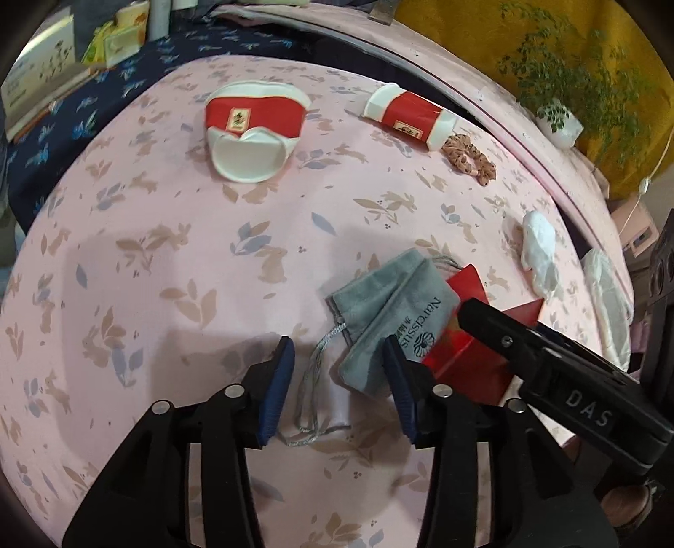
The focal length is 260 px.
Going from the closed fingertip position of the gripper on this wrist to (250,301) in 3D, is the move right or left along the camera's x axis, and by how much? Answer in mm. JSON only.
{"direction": "left", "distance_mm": 45}

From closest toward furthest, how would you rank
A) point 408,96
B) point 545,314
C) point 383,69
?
point 545,314 → point 408,96 → point 383,69

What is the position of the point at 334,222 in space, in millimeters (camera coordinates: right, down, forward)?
(-2, -33, 164)

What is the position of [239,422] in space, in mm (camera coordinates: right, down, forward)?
(-29, 44, 64)

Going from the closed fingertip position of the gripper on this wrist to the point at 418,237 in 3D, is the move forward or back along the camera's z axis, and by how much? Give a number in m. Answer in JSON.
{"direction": "forward", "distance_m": 0.049}

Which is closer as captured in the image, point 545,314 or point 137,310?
point 137,310

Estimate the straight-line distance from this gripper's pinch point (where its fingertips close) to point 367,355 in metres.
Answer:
0.017

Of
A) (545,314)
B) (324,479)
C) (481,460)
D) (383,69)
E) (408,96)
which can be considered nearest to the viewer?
(324,479)

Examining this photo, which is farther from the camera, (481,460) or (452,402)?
(481,460)

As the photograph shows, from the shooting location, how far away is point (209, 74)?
0.231 metres

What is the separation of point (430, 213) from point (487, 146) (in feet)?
0.823

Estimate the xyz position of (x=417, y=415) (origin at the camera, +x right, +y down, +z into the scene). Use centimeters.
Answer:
(2.4, 4.3, 6.8)

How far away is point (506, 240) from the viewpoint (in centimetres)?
21.9

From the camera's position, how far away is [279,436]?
0.341ft

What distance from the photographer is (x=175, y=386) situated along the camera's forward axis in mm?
99

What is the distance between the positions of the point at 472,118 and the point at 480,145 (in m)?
0.110

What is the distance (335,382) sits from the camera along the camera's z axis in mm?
123

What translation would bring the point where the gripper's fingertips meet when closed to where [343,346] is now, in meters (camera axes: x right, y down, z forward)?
(0.003, 0.004, 0.002)

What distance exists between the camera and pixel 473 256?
0.628 feet

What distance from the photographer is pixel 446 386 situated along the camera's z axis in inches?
2.99

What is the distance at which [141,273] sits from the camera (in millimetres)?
116

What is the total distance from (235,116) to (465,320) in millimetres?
200

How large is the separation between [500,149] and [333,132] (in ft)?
1.051

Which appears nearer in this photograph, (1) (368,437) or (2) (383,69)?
(1) (368,437)

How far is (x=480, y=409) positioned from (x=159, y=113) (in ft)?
1.081

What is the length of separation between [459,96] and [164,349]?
52.3 centimetres

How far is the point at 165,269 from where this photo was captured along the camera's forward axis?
12.2 cm
